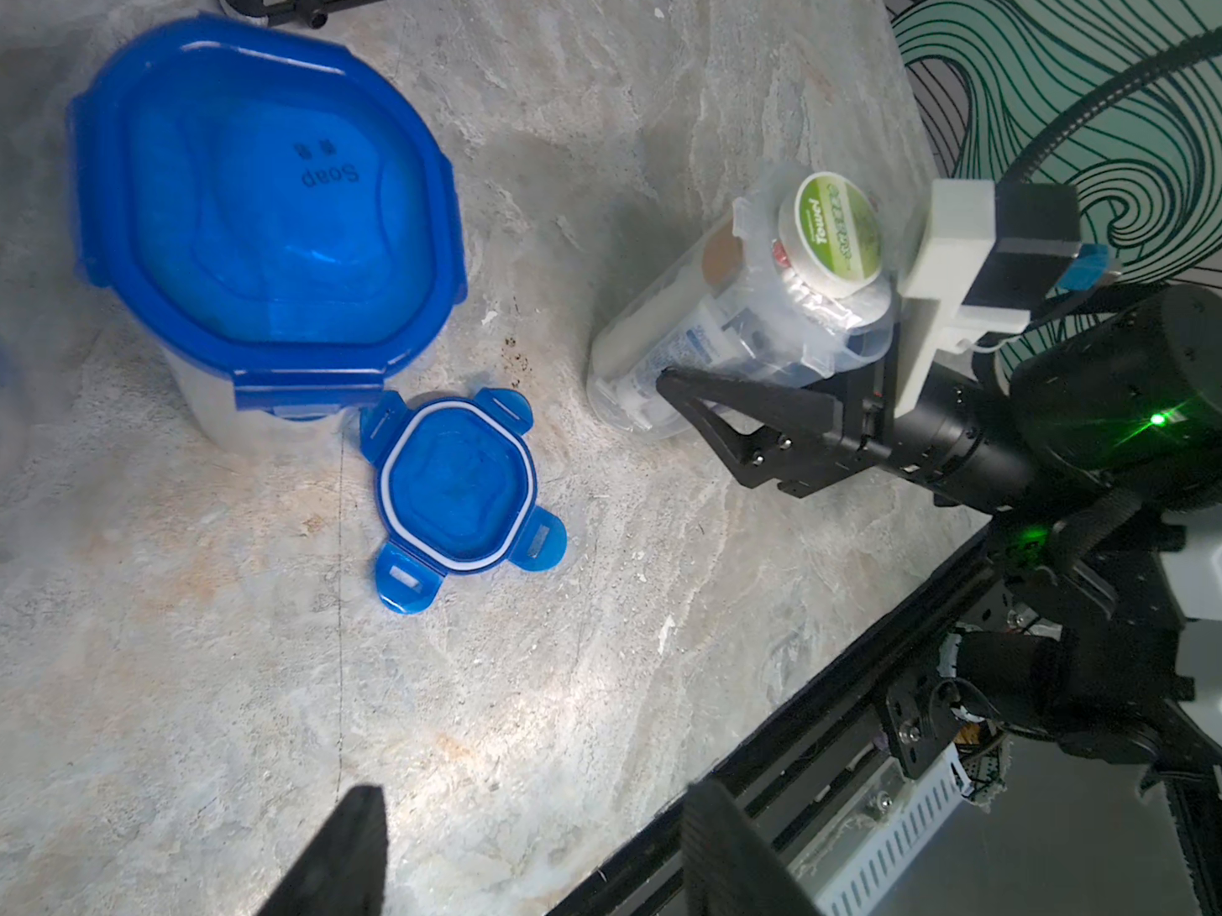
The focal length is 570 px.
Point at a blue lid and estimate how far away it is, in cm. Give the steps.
Location: (266, 176)
Endpoints: (155, 334), (378, 75)
Span in pixels = √((378 - 155)² + (334 - 75)²) = 342 px
Physical span ≈ 8.5 cm
Depth = focal length × physical span / span in pixels = 570 × 8.5 / 342 = 14.2 cm
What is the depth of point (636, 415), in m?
0.323
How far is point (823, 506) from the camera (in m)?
0.419
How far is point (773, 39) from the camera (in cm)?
45.8
